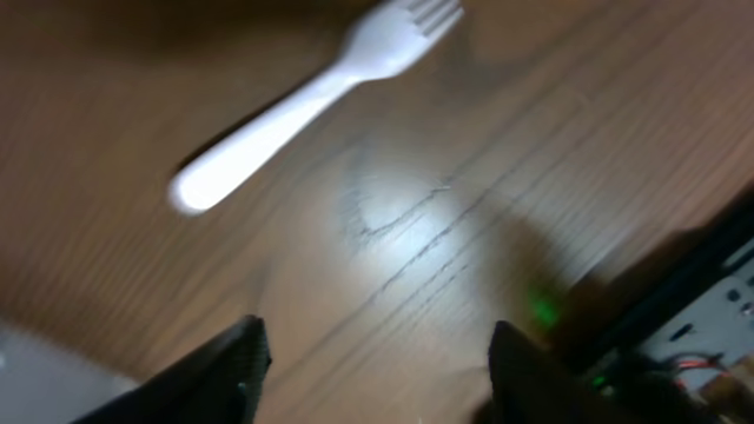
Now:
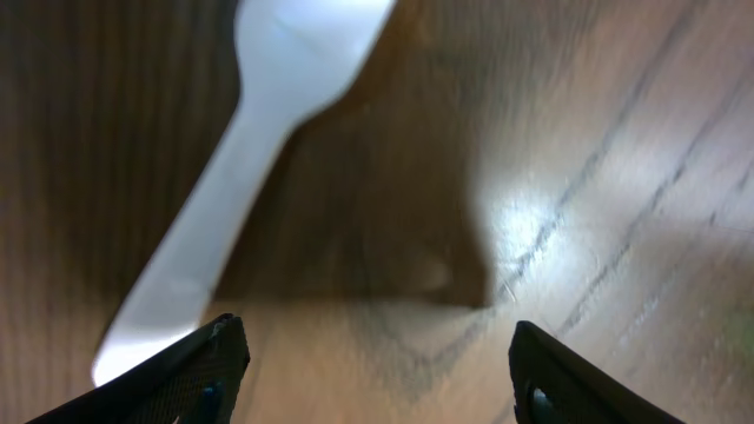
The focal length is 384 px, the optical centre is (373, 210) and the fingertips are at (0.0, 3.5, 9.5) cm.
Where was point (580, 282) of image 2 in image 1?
[458, 209]
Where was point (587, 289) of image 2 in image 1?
[460, 214]
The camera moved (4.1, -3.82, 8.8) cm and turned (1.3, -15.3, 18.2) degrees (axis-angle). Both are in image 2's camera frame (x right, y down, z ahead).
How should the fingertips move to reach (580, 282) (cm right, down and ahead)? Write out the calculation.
Match in image 1: (458, 209)
Lens distortion: small
With the camera's turn undone = (458, 209) rotated by (-1.3, 15.3, -18.2) degrees = (570, 171)
Disparity in y = 171 − 282 = -111 px
Pixels from centre = 171 − 210 = -39 px
Depth = (focal length × move down − pixels from centre × move ahead) / disparity = (384 × (-3.82) − (-39) × 8.8) / (-111) = (-1466.88 − (-343.2)) / (-111) = -1123.68 / (-111) = 10.1 cm
Right of the camera = (x − centre x) × depth / focal length = (580 − 373) × 10.1 / 384 = 5.4 cm
Down from the camera = (y − centre y) × depth / focal length = (282 − 210) × 10.1 / 384 = 1.9 cm
From the fingertips = (right, down, depth) − fingertips = (5.4, 1.9, 10.1) − (0.0, 3.5, 9.5) = (5.4, -1.6, 0.6) cm
If I closed now, would that point be between the fingertips? no
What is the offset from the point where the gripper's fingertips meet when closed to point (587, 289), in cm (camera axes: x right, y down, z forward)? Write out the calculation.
Match in image 1: (460, 214)
Lens distortion: small
With the camera's turn undone = (460, 214) rotated by (-1.3, 15.3, -18.2) degrees = (574, 176)
Disparity in y = 176 − 289 = -113 px
Pixels from centre = 176 − 210 = -34 px
Depth = (focal length × move down − pixels from centre × move ahead) / disparity = (384 × (-3.82) − (-34) × 8.8) / (-113) = (-1466.88 − (-299.2)) / (-113) = -1167.68 / (-113) = 10.3 cm
Right of the camera = (x − centre x) × depth / focal length = (587 − 373) × 10.3 / 384 = 5.7 cm
Down from the camera = (y − centre y) × depth / focal length = (289 − 210) × 10.3 / 384 = 2.1 cm
From the fingertips = (right, down, depth) − fingertips = (5.7, 2.1, 10.3) − (0.0, 3.5, 9.5) = (5.7, -1.4, 0.8) cm
If I closed now, would that point be between the fingertips? no
